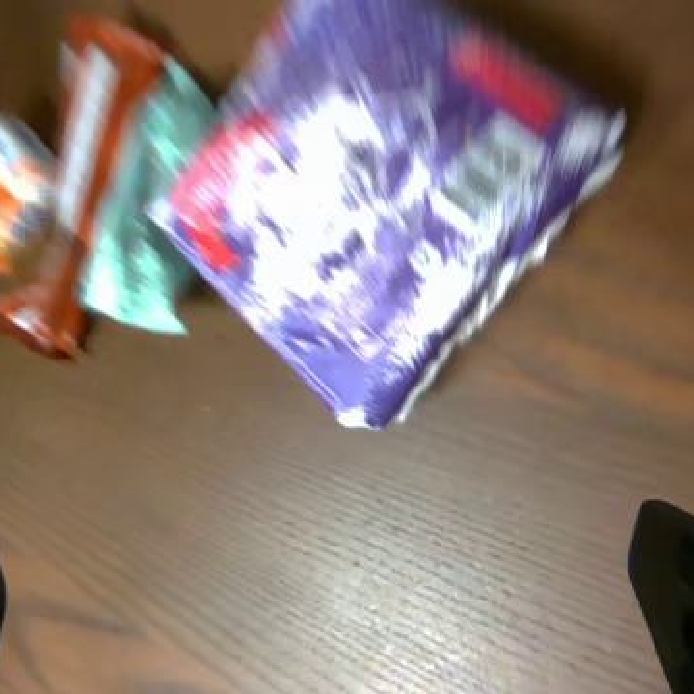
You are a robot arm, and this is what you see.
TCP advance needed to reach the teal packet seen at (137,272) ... 18.9cm.
